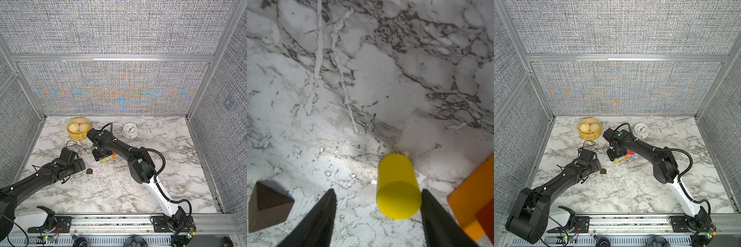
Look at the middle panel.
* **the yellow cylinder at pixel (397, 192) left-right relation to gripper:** right
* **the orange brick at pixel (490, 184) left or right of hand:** right
